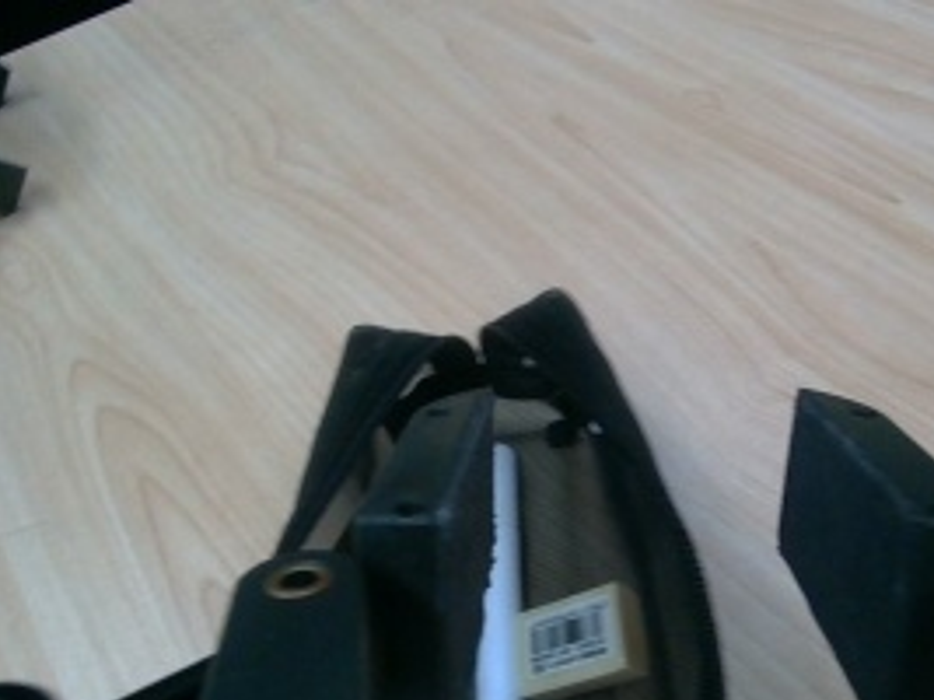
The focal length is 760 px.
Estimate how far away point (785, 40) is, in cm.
37.0
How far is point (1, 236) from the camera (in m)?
0.33
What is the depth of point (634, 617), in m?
0.20
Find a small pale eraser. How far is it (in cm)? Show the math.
Position in the image: (585, 656)
Edge pixels: (520, 657), (642, 626)
Apparent span = √((642 − 520)² + (657 − 626)²) = 126 px
Real span ≈ 3.3 cm
Distance from the camera = focal length × real span / apparent span = 760 × 3.3 / 126 = 19.9 cm
